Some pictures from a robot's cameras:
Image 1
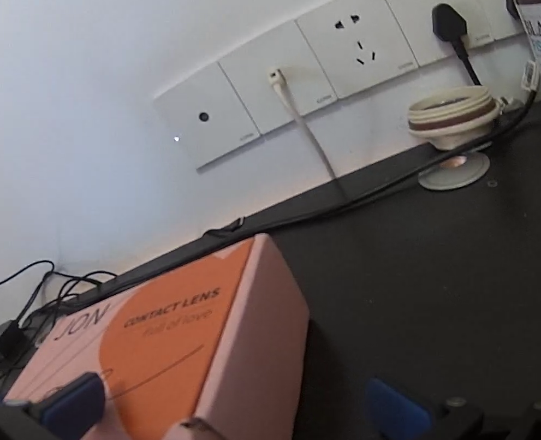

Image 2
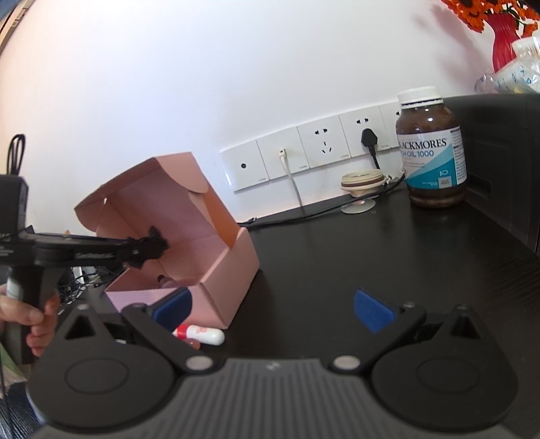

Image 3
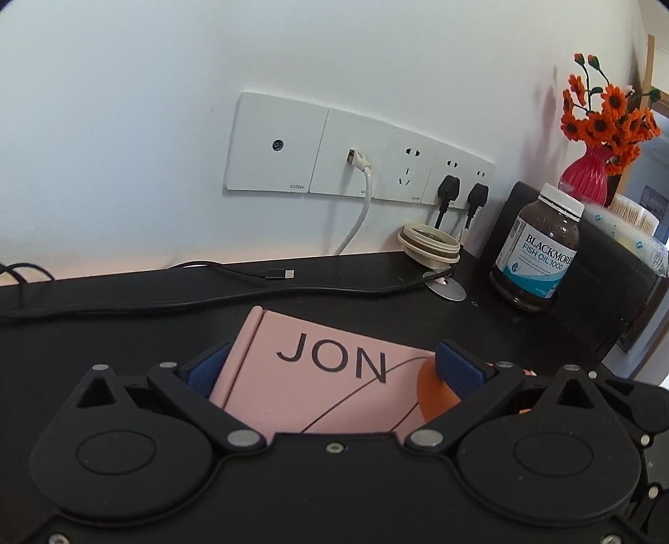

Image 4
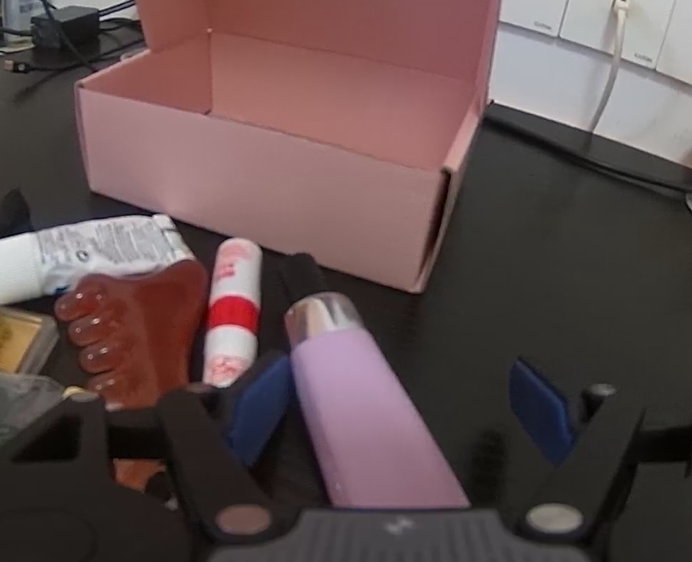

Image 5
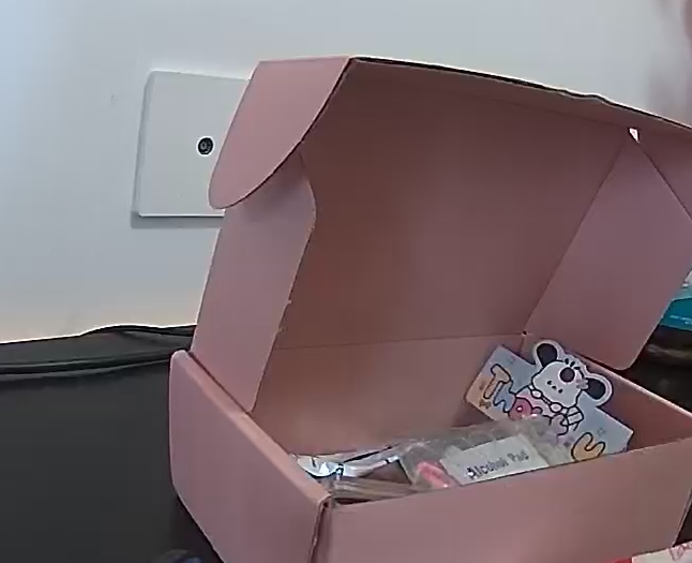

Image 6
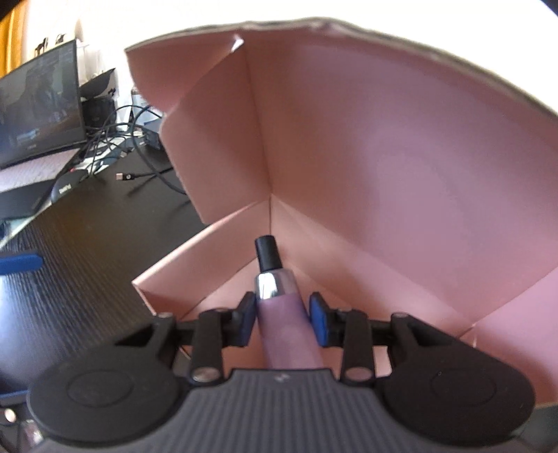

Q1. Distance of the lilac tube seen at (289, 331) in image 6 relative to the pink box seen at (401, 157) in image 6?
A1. 90mm.

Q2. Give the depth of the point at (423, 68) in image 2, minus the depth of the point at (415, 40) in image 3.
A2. 86mm.

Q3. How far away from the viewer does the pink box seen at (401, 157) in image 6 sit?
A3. 87mm.

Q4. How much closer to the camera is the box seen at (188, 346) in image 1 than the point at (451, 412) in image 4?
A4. 26mm.

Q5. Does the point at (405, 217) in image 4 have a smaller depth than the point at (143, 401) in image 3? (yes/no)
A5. No.

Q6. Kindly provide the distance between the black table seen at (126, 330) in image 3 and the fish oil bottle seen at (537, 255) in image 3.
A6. 431mm.

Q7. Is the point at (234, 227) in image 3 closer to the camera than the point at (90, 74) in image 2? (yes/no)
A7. Yes.

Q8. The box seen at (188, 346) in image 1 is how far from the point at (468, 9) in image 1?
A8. 366mm.

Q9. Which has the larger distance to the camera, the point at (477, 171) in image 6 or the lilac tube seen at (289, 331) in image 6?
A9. The lilac tube seen at (289, 331) in image 6.

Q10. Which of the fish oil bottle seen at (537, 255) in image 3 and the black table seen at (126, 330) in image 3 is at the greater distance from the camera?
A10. The fish oil bottle.

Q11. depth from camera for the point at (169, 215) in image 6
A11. 252mm.

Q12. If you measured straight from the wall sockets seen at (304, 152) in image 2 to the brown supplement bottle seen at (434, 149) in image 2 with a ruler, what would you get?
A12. 262mm.

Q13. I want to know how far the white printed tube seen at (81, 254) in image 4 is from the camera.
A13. 184mm.

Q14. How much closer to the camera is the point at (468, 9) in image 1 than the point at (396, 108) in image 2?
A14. 94mm.

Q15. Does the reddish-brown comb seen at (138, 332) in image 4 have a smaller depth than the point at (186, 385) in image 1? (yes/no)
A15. No.

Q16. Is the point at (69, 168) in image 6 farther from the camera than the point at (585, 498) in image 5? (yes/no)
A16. Yes.

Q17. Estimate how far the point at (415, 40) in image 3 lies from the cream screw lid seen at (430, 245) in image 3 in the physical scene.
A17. 248mm.

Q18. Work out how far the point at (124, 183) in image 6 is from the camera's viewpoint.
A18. 290mm.

